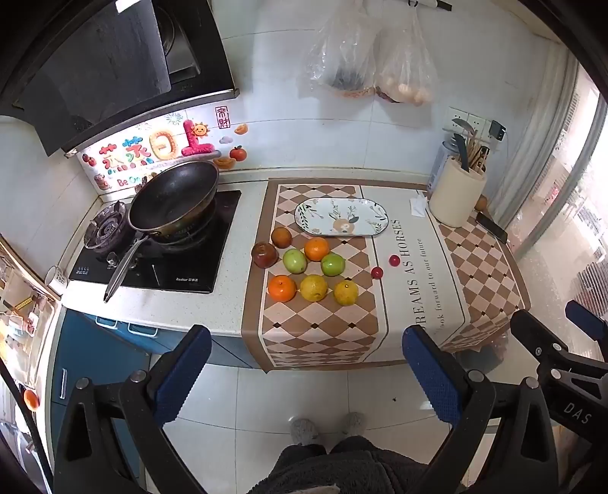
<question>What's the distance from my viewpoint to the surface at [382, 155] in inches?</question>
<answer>~29.7 inches</answer>
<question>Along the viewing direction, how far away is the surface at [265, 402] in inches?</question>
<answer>~41.6 inches</answer>
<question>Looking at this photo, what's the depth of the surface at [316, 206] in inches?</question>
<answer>~28.6 inches</answer>
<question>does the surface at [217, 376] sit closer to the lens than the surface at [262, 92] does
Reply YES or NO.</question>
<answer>NO</answer>
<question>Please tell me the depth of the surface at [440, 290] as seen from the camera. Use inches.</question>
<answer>~21.9 inches</answer>
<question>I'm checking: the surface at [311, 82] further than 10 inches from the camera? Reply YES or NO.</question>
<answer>YES</answer>
